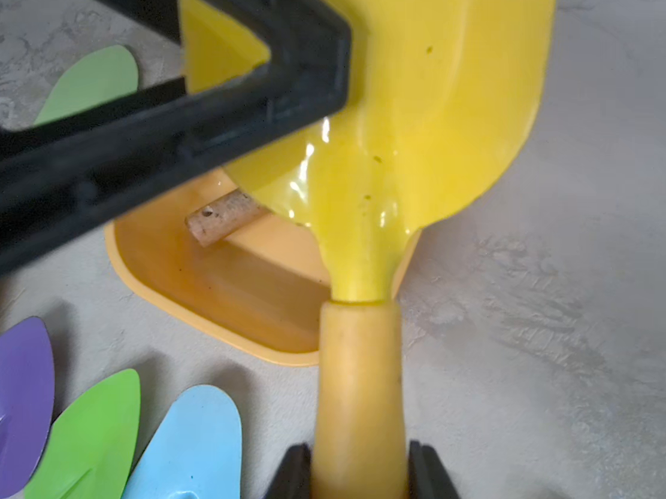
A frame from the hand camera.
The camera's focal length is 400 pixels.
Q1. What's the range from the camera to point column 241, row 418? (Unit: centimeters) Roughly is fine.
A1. 25 centimeters

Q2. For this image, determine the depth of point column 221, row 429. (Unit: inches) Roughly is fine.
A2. 10 inches

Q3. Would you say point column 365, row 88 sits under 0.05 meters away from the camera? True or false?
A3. false

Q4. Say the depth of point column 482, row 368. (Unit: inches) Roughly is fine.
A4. 9 inches

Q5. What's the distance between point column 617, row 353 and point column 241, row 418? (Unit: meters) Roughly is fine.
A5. 0.23 meters

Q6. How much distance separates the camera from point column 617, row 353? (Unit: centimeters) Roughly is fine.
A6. 23 centimeters

